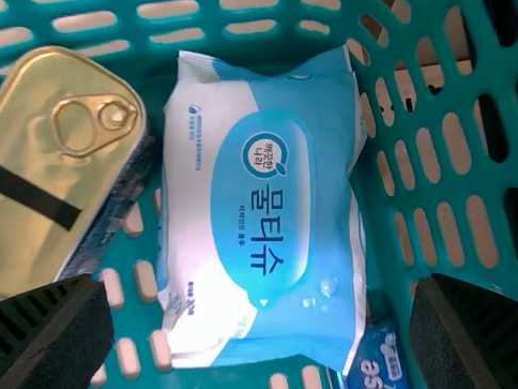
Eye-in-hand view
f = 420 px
How much is the width of the wet wipes pack seen at (260, 264)?
A. 3.4 in
B. 2.1 in
A. 3.4 in
What's the depth to the wet wipes pack seen at (260, 264)?
A. 3.6 in
B. 7.0 in
B. 7.0 in
Can you estimate how long the wet wipes pack seen at (260, 264) is?
A. 8.3 in
B. 5.2 in
B. 5.2 in
